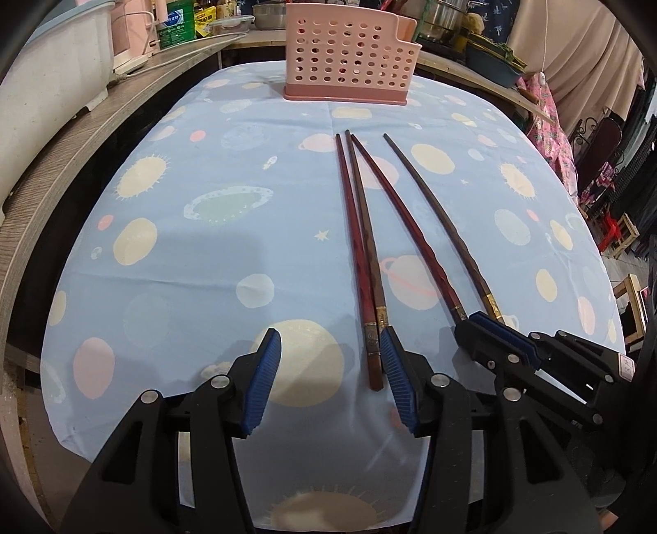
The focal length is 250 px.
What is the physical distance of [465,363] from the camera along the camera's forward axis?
13.9 cm

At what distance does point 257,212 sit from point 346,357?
12.2 centimetres

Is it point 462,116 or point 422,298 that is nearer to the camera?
point 422,298

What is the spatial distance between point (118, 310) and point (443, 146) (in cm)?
36.5

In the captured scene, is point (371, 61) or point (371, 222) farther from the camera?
point (371, 61)

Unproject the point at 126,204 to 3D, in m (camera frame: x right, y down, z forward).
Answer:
(-0.196, -0.060, 0.180)

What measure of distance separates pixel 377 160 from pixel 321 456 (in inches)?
9.62

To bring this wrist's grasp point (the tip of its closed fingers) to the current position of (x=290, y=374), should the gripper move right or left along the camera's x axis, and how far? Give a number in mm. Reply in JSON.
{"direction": "left", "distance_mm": 21}

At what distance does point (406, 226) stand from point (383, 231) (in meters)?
0.021

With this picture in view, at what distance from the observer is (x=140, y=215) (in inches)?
6.89

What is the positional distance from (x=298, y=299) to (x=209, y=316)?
2.27 inches

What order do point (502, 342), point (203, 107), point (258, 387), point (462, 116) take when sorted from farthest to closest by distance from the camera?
1. point (462, 116)
2. point (203, 107)
3. point (502, 342)
4. point (258, 387)

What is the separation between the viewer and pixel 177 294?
0.146 metres

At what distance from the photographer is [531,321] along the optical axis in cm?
15.6

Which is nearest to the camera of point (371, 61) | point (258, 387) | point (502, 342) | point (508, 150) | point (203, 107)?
point (258, 387)

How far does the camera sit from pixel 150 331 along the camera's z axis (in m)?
0.131

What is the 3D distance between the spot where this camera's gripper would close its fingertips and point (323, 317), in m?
0.019

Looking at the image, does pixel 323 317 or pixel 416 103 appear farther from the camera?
pixel 416 103

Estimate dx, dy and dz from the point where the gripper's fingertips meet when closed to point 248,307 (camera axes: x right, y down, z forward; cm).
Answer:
(-4.9, -1.0, 1.7)

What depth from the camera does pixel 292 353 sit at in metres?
0.137

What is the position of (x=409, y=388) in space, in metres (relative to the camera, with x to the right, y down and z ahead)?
(0.027, 0.042, 0.076)

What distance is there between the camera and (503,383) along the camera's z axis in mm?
88

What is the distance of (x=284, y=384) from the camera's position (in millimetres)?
127

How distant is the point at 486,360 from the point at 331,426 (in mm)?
94

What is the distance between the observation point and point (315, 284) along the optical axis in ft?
0.523

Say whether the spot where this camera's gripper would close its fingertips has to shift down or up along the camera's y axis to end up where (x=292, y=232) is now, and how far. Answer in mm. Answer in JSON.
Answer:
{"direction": "up", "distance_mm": 59}

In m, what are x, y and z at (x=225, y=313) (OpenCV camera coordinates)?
(-0.064, 0.029, 0.144)
